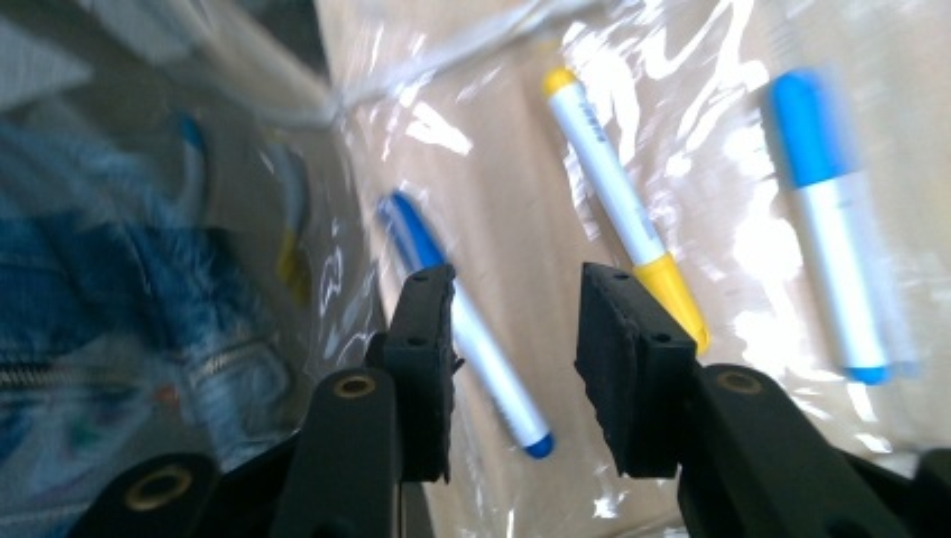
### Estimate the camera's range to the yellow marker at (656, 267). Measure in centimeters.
Depth: 20.8 cm.

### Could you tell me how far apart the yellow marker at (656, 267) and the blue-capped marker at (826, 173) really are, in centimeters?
Somewhere around 7.7 cm.

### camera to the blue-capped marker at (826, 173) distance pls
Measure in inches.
I'd estimate 7.8 in.

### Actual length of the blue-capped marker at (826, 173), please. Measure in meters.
Looks like 0.133 m.

